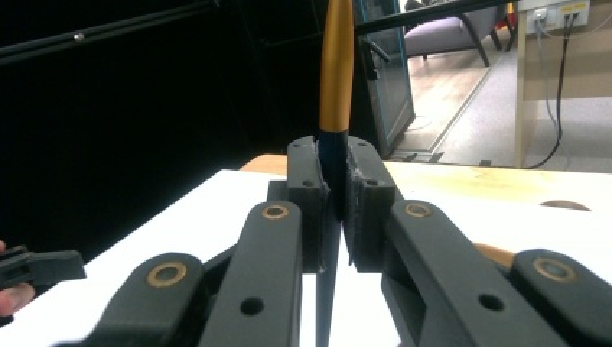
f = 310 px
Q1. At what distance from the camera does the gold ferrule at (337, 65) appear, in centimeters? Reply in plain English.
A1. That's 9.2 centimetres.

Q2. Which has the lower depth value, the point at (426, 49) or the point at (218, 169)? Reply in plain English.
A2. It's the point at (218, 169).

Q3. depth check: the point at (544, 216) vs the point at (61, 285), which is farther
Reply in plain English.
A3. The point at (61, 285) is further.

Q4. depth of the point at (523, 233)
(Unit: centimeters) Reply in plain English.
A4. Close to 29.5 centimetres.

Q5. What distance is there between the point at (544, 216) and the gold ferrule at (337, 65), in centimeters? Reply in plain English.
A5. The distance is about 31.9 centimetres.

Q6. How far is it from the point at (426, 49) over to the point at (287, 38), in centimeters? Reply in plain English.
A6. That's roughly 214.1 centimetres.

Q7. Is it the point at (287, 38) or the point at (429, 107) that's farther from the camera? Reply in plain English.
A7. The point at (429, 107) is farther.

